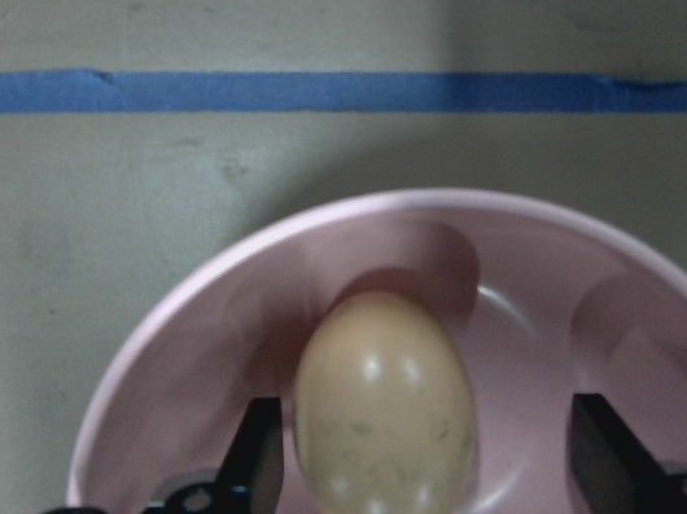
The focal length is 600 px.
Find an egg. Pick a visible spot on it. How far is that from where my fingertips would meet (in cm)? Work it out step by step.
Where the fingertips would meet: pixel (423, 420), depth ≈ 16.0 cm
Egg: pixel (386, 426), depth ≈ 12.6 cm
Forward = object depth - fingertip depth = 12.6 - 16.0 = -3.4 cm
Right of the fingertips ≈ -1.0 cm
Down from the fingertips ≈ -1.1 cm
Distance = sqrt(forward^2 + right^2 + down^2) = sqrt((-3.4)^2 + (-1.0)^2 + (-1.1)^2) = 3.7 cm
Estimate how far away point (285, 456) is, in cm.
15.7
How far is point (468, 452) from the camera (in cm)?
13.5
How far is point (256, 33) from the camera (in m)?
0.15
